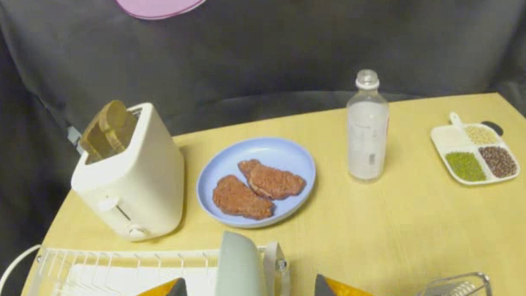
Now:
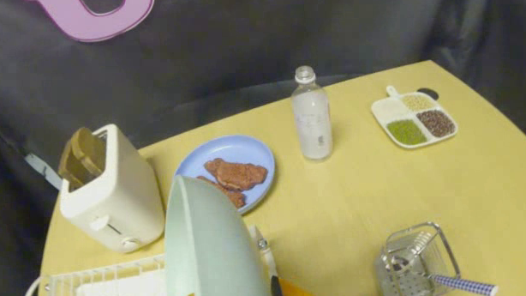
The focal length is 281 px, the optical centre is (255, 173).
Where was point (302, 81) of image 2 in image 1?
[364, 87]
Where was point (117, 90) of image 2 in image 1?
[164, 72]
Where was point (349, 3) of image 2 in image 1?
[422, 17]
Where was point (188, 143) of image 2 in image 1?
[227, 138]
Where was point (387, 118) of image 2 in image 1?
[447, 148]
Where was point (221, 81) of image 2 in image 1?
[276, 80]
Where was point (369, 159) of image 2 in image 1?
[420, 187]
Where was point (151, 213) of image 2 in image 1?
[168, 204]
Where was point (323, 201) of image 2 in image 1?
[359, 226]
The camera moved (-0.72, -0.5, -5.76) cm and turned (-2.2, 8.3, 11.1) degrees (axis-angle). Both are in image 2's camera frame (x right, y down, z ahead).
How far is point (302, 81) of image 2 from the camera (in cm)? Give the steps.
Match in image 1: (364, 87)
Lens distortion: too large to triangulate
Depth ≈ 38.2 cm
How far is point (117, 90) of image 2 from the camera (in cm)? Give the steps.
Match in image 1: (164, 72)
Lens distortion: too large to triangulate
Depth ≈ 65.6 cm
